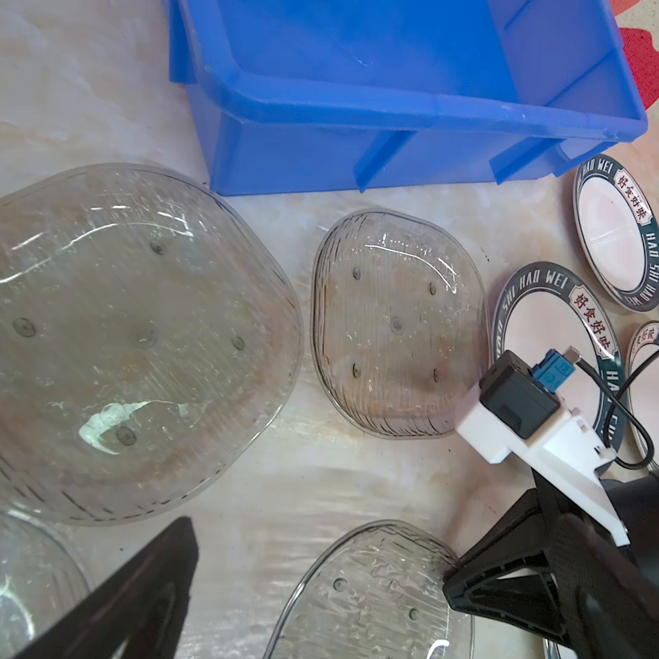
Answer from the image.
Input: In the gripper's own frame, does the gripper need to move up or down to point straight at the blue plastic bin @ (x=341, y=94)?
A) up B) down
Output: A
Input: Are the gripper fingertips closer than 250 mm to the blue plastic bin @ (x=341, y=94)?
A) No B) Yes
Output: B
